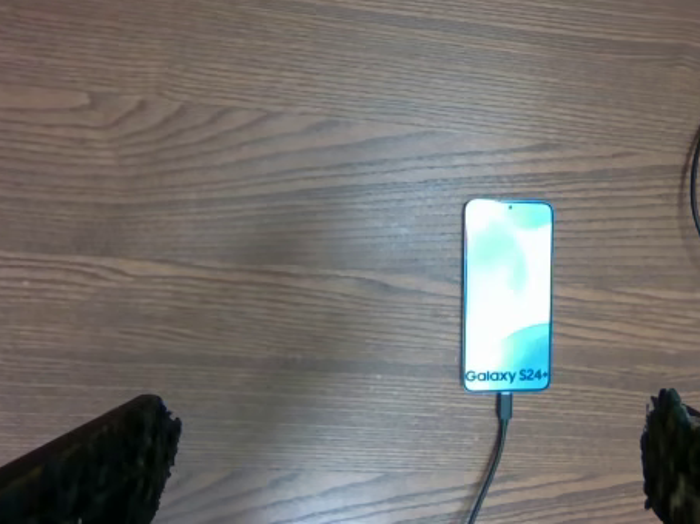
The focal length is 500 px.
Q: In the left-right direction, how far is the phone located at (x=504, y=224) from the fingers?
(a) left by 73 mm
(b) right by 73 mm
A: b
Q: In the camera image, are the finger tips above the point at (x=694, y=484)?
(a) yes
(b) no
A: a
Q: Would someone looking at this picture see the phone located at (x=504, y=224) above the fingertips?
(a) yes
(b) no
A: a
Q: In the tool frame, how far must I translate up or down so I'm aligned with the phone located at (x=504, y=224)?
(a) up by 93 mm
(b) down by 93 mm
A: b
